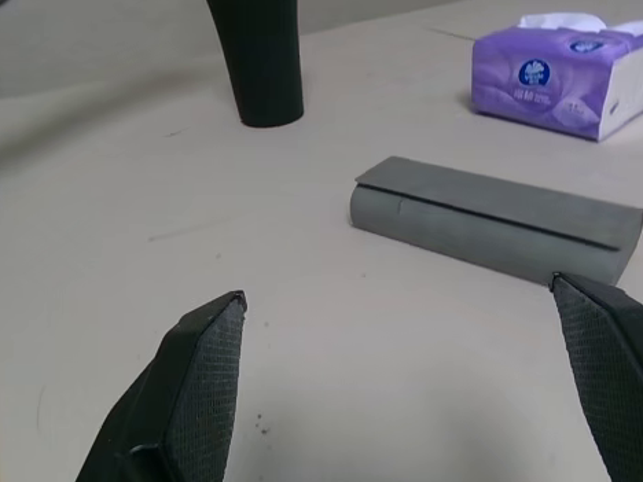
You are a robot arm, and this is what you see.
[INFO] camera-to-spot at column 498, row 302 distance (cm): 26.3
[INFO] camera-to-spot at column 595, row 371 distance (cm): 10.2
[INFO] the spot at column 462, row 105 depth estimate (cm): 49.9
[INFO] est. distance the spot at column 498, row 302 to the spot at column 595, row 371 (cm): 16.5
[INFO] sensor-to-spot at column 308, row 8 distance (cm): 118.2
